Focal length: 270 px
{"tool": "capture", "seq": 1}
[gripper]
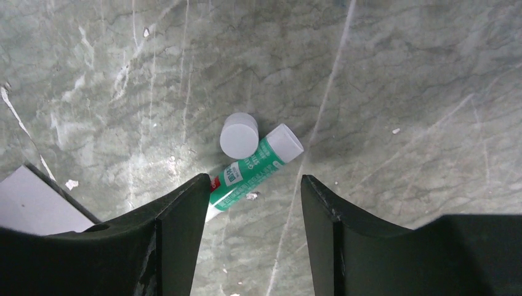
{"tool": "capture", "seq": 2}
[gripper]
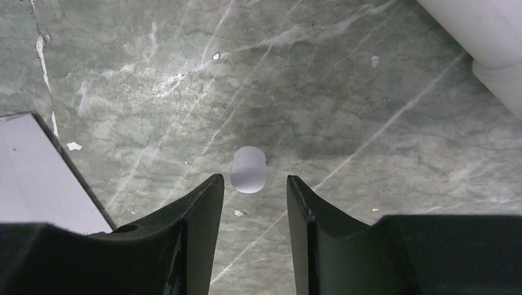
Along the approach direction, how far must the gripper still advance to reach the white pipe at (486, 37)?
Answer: 20 mm.
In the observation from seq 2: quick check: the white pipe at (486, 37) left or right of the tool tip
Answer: Right.
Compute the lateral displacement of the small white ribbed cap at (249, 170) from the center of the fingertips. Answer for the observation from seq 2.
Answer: Left 3 mm.
